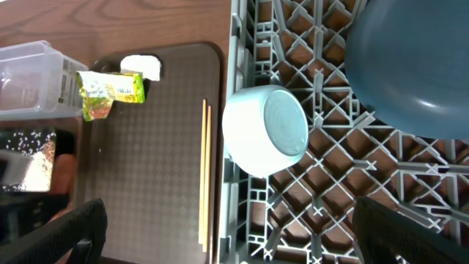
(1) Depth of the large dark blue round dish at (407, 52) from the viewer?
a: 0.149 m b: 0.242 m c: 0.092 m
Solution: b
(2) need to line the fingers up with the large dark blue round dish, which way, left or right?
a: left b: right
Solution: b
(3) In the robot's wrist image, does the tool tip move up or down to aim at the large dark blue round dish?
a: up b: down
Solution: a
